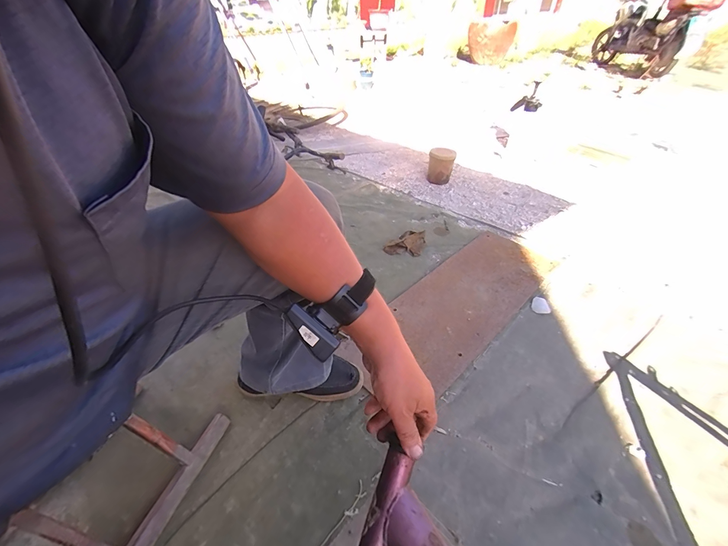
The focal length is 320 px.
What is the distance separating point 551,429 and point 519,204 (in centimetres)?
97.4

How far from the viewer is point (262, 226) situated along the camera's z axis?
0.319 metres

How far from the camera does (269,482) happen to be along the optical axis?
0.584 m

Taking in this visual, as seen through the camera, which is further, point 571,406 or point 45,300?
point 571,406

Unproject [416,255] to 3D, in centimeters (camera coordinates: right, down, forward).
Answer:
(17.7, -5.9, 109.7)

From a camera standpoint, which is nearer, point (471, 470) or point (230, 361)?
point (471, 470)

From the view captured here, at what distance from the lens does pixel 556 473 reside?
58.5cm

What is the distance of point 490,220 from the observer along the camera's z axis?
1.273 metres

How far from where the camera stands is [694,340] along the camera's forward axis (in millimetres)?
768

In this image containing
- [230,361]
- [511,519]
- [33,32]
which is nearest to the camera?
[33,32]

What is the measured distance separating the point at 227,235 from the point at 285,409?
0.452 metres

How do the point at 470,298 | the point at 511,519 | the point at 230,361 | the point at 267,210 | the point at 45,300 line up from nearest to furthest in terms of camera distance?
the point at 45,300
the point at 267,210
the point at 511,519
the point at 230,361
the point at 470,298

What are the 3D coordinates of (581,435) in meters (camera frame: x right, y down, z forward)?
(0.422, 0.317, 0.630)

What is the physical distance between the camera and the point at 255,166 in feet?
0.895

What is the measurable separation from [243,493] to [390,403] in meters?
0.405

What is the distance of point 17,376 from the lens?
0.550ft

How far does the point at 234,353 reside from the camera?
2.608 ft

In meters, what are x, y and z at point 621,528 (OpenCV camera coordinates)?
(0.414, 0.410, 0.520)

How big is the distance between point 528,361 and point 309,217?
67.8 cm

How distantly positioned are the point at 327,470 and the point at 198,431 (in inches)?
10.95

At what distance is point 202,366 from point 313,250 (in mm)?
582

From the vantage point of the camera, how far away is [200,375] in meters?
0.737

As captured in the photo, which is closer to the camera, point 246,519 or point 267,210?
point 267,210
